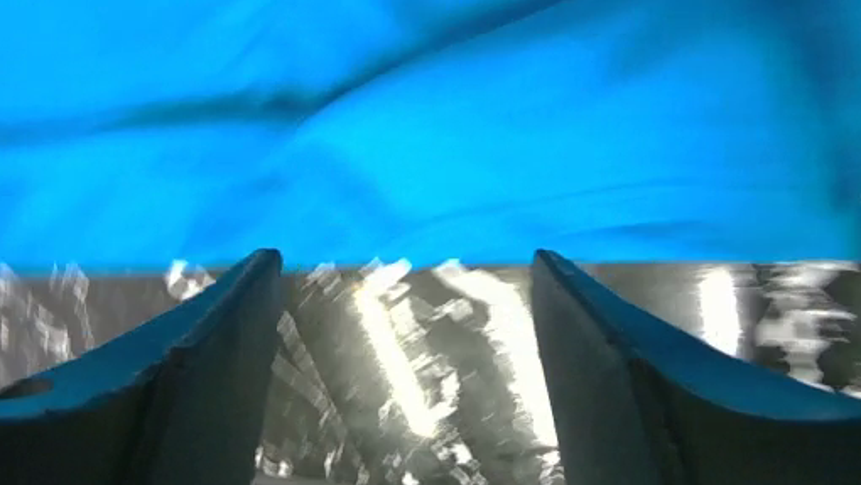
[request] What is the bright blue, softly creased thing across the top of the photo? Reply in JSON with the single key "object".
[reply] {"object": "cloth"}
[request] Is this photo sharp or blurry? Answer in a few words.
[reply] Rather blurry
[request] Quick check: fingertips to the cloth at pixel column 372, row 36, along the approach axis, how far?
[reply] 12.2 cm.
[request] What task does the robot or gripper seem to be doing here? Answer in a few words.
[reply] Handling or folding fabric
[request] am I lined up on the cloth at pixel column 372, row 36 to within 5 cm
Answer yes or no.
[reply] Yes.
